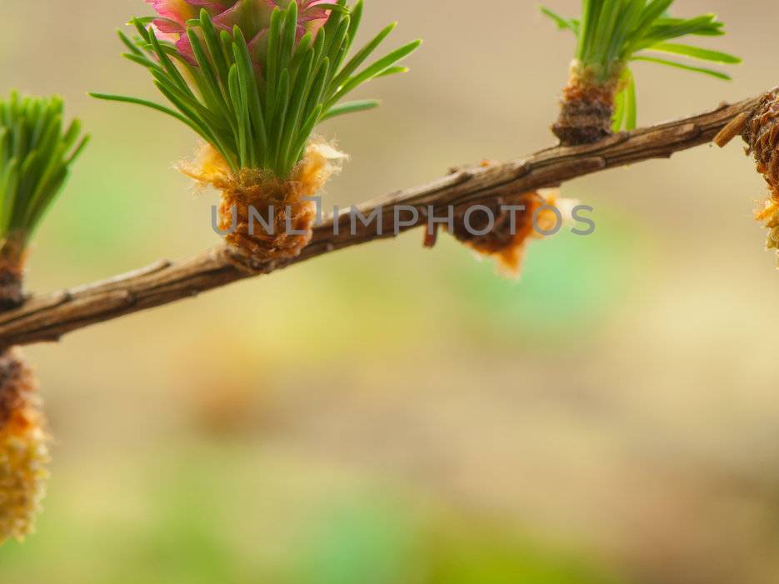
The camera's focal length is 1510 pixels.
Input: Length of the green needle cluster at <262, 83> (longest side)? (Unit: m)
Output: 0.017 meters.
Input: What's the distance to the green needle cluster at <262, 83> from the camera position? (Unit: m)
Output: 0.081 meters.
